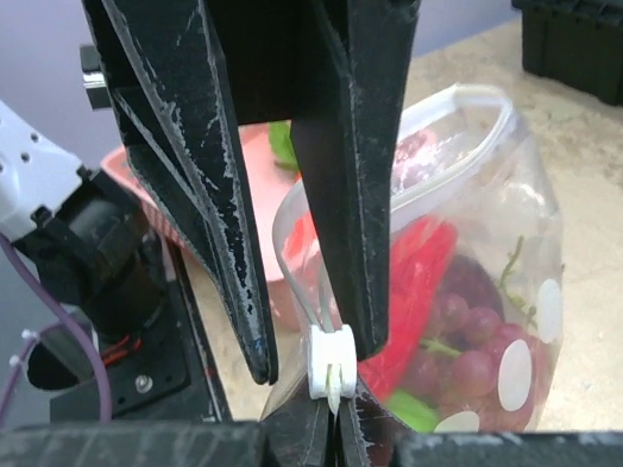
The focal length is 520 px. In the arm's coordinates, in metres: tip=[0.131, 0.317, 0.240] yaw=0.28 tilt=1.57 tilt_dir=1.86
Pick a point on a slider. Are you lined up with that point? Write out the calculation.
Slider: pixel (332, 364)
Spot straight below the gripper: (332, 372)
Gap right in the image ≈ 0.006 m
Gap up in the image ≈ -0.018 m
Image right, in the arm's axes = (cos(yaw), sin(yaw)) = (cos(0.28), sin(0.28)) = (0.961, 0.276)
Image up, in the arm's axes = (-sin(yaw), cos(yaw)) = (-0.276, 0.961)
Move = gap right · image right + gap up · image up = 0.006 · (0.961, 0.276) + (-0.018) · (-0.276, 0.961) = (0.011, -0.016) m
Target = tip + move = (0.131, 0.317) + (0.011, -0.016) = (0.142, 0.301) m
Distance to move = √(0.011² + (-0.016)²) = 0.019 m
Lined up (within 0.02 m)? 0.019 < 0.02, so yes
